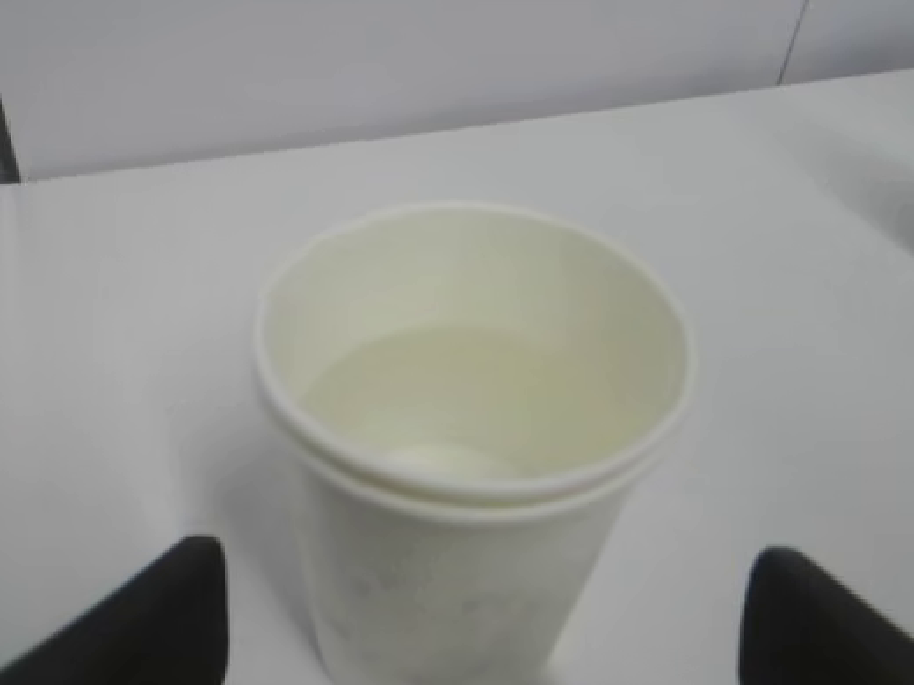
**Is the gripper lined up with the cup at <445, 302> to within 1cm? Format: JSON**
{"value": false}

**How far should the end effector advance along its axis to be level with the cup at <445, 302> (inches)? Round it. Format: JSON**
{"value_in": 3}

